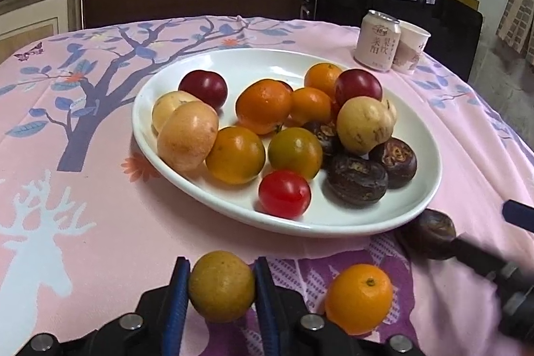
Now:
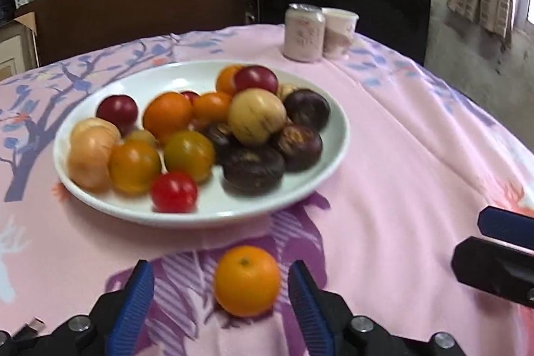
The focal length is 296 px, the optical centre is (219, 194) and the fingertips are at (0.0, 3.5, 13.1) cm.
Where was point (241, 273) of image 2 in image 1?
[362, 293]
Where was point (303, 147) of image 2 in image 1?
[402, 164]
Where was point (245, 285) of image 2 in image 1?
[364, 306]
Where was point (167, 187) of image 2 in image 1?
[280, 187]
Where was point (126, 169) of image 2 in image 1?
[232, 158]
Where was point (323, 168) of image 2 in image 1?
[426, 190]
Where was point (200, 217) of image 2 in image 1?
[313, 224]
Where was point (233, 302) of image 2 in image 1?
[350, 323]
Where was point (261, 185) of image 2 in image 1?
[367, 199]
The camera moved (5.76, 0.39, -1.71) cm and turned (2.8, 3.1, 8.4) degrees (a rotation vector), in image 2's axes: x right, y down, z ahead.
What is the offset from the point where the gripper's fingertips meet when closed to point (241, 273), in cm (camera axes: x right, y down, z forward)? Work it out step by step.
Same point in image 1: (362, 293)
Lens distortion: too large to triangulate
Estimated depth ≈ 13.8 cm
Right of the camera = (x − centre x) × depth / focal length = (241 − 219) × 13.8 / 296 = 1.0 cm
Down from the camera = (y − centre y) × depth / focal length = (273 − 194) × 13.8 / 296 = 3.7 cm
Offset = (right, down, depth) − fingertips = (1.0, 3.7, 13.8) − (0.0, 3.5, 13.1) = (1.0, 0.2, 0.7) cm
If I closed now, would that point be between the fingertips? maybe
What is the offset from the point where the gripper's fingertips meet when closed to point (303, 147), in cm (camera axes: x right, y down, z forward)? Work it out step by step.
Same point in image 1: (402, 164)
Lens distortion: too large to triangulate
Estimated depth ≈ 20.9 cm
Right of the camera ≈ 6.1 cm
Down from the camera ≈ -3.4 cm
Offset = (right, down, depth) − fingertips = (6.1, -3.4, 20.9) − (0.0, 3.5, 13.1) = (6.1, -6.9, 7.8) cm
If I closed now, would that point be between the fingertips? no
